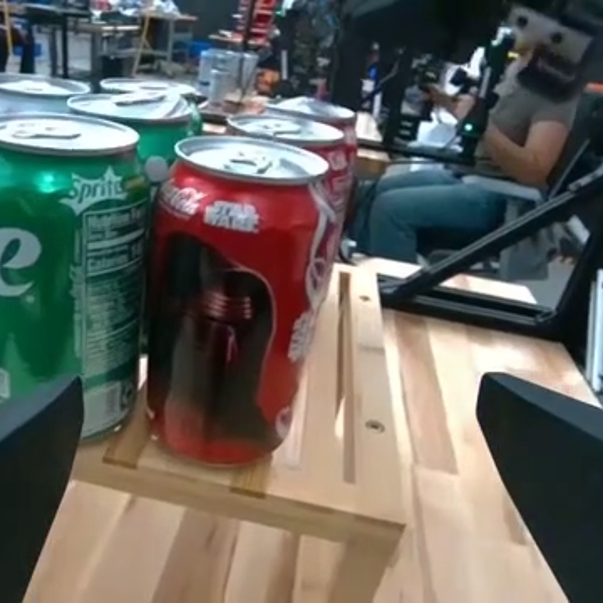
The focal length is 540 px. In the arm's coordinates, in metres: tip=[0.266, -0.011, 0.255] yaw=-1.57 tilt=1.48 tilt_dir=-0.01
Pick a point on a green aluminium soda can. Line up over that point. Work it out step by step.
Green aluminium soda can: pixel (56, 186)
Spot straight below the gripper: below the image
Offset right in the image ≈ -0.070 m
Offset up in the image ≈ 0.076 m
Image right, in the arm's axes = (cos(yaw), sin(yaw)) = (cos(-1.57), sin(-1.57)) = (0.001, -1.000)
Image up, in the arm's axes = (-sin(yaw), cos(yaw)) = (1.000, 0.001)
Move = offset right * image right + offset up * image up = -0.070 * (0.001, -1.000) + 0.076 * (1.000, 0.001) = (0.076, 0.070) m
New position = tip + move = (0.266, -0.011) + (0.076, 0.070) = (0.342, 0.059) m
Length of the move = sqrt(0.076^2 + 0.070^2) = 0.103 m
Lined up before moving (within 0.02 m)? 0.103 >= 0.02, so no
